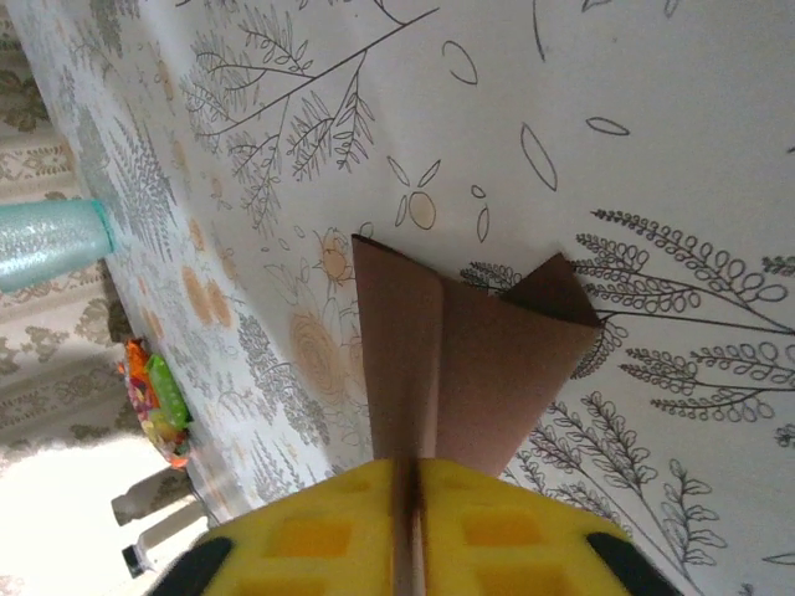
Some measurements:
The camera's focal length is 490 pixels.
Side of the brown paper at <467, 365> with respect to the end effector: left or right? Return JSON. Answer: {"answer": "right"}
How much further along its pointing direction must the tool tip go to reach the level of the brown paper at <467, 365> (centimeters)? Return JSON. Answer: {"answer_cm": 3}
